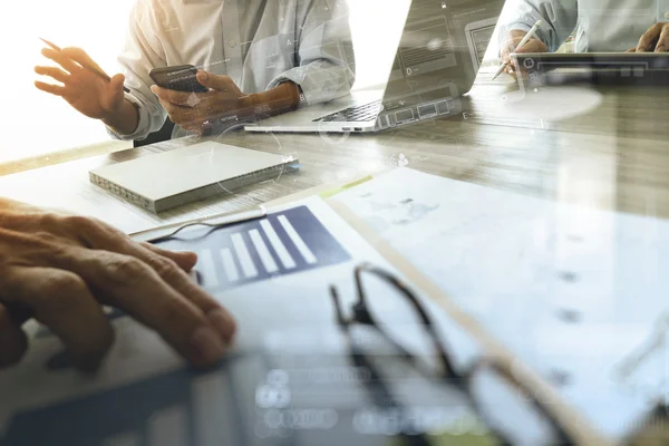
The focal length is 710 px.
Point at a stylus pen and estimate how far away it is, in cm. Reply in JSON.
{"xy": [85, 65], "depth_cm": 89.2}
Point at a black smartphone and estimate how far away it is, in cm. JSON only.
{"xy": [177, 78], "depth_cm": 100.9}
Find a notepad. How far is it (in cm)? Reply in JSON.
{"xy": [190, 173], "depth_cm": 86.2}
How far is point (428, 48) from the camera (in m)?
1.007
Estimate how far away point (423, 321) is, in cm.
54.9
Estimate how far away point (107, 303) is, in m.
0.595
